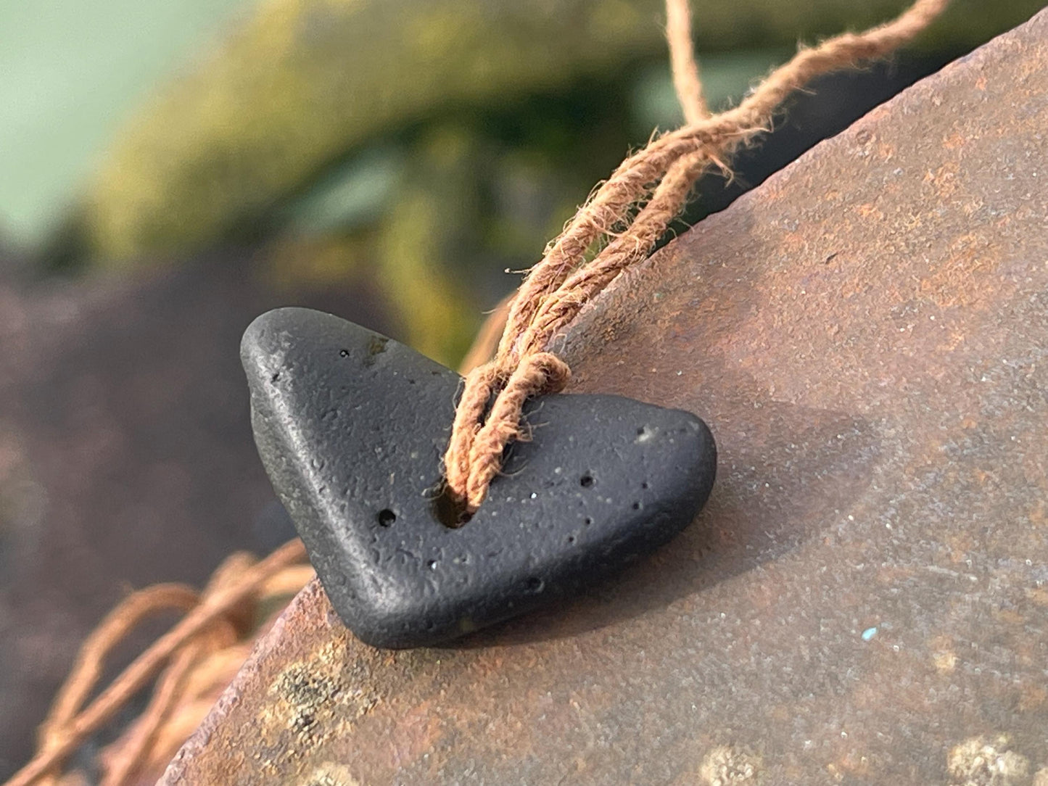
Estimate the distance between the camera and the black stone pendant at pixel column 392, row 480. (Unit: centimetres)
9.9
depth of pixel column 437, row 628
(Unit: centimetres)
9.6
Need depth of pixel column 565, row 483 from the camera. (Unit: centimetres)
9.8
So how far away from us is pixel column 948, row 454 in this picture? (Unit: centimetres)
10.1
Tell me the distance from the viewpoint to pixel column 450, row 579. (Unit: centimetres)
9.6
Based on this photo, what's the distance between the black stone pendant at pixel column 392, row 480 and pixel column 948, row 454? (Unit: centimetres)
4.1
